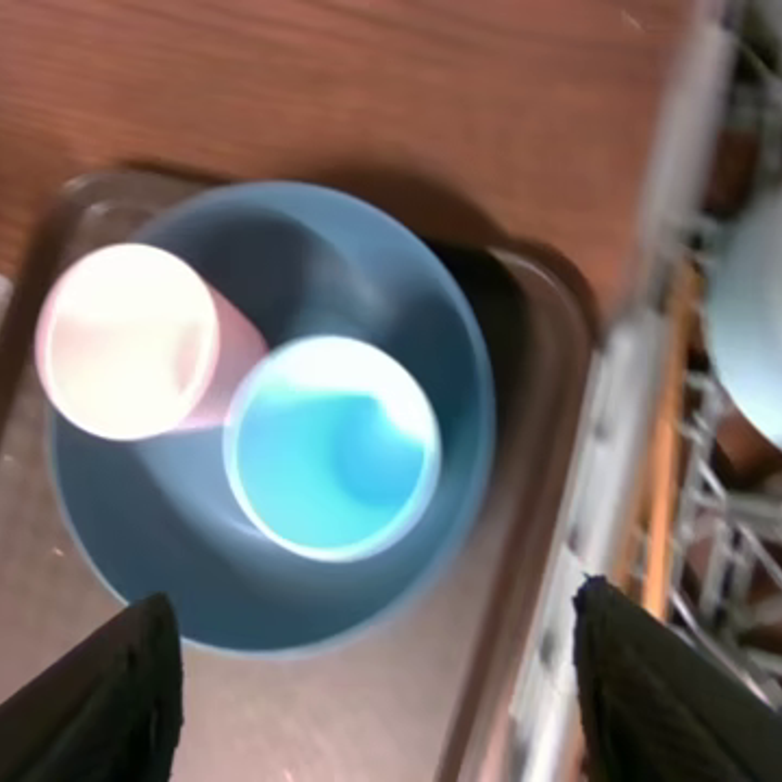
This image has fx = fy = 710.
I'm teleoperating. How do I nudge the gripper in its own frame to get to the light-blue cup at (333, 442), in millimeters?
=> 15 millimeters left, 84 millimeters down, 210 millimeters forward
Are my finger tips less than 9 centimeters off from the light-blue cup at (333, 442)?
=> no
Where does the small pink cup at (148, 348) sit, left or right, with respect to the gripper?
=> left
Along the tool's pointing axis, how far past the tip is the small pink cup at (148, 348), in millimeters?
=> 185 millimeters
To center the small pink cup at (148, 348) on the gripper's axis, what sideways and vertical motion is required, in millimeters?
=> 85 millimeters left, 30 millimeters down
